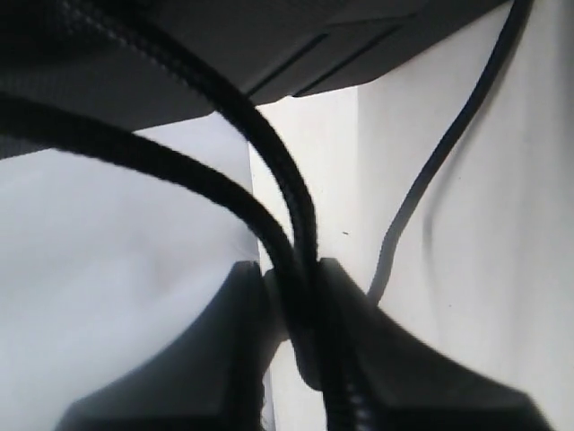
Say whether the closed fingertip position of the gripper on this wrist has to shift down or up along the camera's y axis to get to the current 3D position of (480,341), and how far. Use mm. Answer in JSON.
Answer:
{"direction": "down", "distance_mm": 45}

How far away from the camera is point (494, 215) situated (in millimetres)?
213

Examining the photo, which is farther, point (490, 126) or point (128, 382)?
point (490, 126)

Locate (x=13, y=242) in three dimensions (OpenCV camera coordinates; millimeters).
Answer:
(-192, 33, 315)

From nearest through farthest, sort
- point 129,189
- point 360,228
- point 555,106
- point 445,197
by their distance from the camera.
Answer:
1. point 555,106
2. point 445,197
3. point 360,228
4. point 129,189

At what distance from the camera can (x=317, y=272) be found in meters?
0.107

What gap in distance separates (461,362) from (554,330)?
0.060 m

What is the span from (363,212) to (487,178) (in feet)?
0.300

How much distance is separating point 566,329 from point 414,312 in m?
0.087

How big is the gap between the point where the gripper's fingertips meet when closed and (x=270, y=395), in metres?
0.377

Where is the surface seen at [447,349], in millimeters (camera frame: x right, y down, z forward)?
(92, 87, 252)

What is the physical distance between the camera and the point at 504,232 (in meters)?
0.210

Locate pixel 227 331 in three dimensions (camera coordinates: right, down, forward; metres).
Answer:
(-0.010, 0.024, 0.079)

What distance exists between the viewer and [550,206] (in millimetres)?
191

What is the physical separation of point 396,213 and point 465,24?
109 millimetres

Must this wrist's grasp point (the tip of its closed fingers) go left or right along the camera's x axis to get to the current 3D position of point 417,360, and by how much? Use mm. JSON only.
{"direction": "right", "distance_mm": 19}

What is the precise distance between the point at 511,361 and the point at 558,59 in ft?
0.467

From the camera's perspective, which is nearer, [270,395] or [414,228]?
[414,228]

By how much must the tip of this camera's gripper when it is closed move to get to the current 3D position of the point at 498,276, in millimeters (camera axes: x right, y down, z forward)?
(102, 8, 98)

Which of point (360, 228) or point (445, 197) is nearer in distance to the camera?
point (445, 197)

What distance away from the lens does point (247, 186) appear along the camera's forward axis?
0.410 metres

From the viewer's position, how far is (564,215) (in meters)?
0.187

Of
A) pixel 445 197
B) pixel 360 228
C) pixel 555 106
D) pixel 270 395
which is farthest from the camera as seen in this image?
pixel 270 395

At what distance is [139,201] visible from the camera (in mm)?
361

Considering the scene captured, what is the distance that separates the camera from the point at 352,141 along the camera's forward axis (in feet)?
0.939

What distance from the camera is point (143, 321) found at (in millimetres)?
371

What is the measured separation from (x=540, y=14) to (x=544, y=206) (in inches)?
3.13
